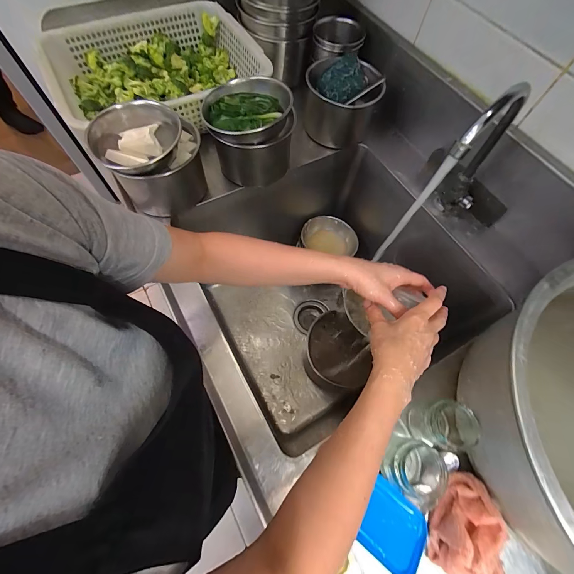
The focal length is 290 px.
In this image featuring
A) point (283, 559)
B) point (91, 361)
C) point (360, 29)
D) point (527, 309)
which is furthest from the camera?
point (360, 29)

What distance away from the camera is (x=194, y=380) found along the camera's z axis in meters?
0.262

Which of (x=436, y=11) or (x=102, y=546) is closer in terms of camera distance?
(x=102, y=546)

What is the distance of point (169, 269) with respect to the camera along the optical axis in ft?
1.153

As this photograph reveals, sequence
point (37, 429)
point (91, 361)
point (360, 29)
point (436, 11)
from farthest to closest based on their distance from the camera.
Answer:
point (360, 29), point (436, 11), point (91, 361), point (37, 429)

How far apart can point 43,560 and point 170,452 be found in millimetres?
86

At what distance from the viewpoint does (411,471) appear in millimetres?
413

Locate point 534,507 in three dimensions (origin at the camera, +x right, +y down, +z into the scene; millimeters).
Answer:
(283, 252, 327)

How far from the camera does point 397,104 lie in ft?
2.274

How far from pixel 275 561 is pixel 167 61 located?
920 mm

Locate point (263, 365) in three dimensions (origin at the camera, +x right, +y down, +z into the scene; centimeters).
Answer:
(-6.7, 22.4, 81.9)

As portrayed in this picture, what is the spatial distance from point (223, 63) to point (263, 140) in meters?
0.377

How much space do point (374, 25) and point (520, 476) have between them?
87.3 cm

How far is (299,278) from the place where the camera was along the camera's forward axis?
0.389 m

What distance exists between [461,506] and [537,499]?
93 millimetres

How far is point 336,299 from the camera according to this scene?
915 millimetres

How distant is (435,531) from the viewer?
0.378 m

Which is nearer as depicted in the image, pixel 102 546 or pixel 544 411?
pixel 102 546

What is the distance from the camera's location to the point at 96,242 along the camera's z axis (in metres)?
0.234

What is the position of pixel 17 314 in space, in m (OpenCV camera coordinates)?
(-0.157, 0.016, 0.167)

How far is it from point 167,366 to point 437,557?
428mm

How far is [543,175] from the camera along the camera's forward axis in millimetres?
525

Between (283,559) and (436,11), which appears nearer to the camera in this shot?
(283,559)
